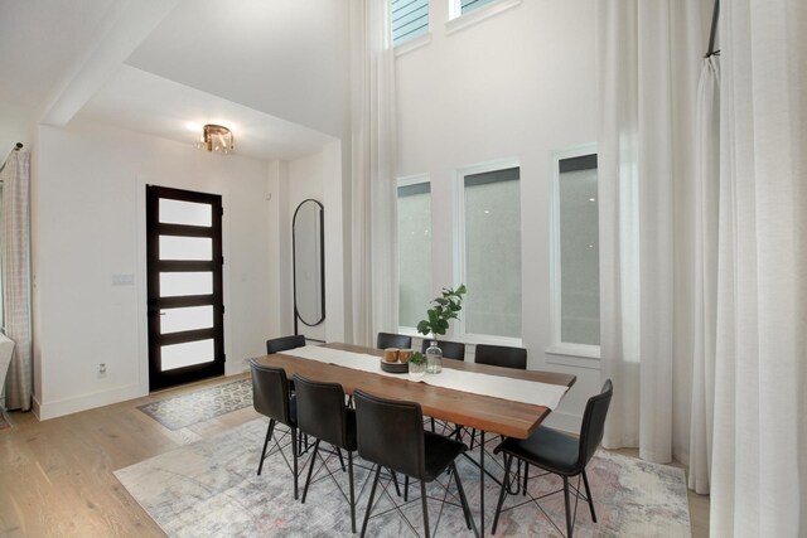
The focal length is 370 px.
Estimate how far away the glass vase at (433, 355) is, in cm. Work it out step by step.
Edges: (433, 340), (435, 374)
True size ≈ 22.4 cm
Size in the image = √((435 − 433)² + (374 − 340)²) = 34 px
Distance from the camera = focal length × true size ÷ size in the image = 370 × 22.4 ÷ 34 = 243.8 cm
